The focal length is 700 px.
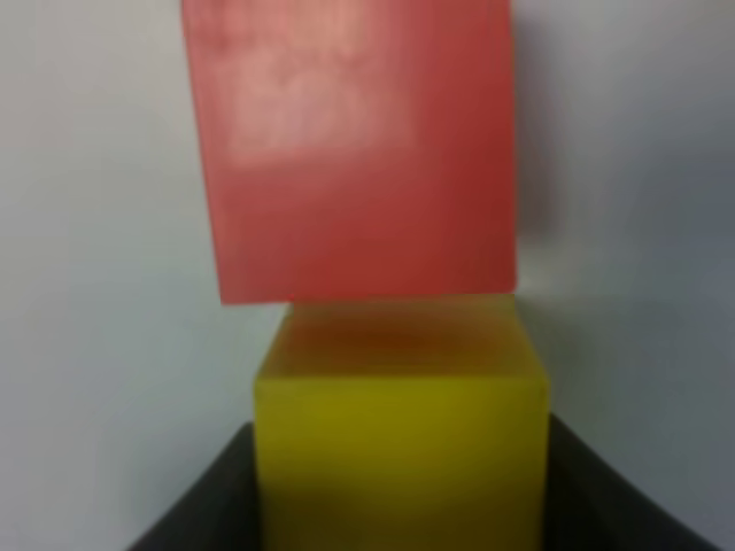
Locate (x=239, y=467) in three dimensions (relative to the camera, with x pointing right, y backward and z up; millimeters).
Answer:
(-18, -99, -27)

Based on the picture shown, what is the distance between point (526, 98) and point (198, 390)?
0.294ft

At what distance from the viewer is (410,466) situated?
3.75 inches

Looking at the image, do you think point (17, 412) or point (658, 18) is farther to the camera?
point (17, 412)

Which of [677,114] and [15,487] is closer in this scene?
[677,114]

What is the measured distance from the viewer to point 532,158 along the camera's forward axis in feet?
0.448

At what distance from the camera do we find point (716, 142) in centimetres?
13.3

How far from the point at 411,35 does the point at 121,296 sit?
3.55 inches

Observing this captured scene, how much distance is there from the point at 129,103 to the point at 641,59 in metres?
0.097

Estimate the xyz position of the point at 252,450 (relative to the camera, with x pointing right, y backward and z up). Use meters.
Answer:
(-0.017, -0.103, -0.026)

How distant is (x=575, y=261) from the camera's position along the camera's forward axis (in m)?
0.140

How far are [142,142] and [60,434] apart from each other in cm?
6.7

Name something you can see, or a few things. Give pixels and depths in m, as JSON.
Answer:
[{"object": "yellow cube", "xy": [401, 441], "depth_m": 0.095}, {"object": "red cube", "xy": [357, 150], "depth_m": 0.086}]

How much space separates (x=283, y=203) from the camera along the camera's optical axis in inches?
3.48

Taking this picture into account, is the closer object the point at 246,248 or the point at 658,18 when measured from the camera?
the point at 246,248

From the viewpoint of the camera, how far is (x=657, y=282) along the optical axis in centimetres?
14.0

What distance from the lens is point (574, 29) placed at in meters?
0.131

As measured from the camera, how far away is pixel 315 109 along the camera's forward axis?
8.5 cm
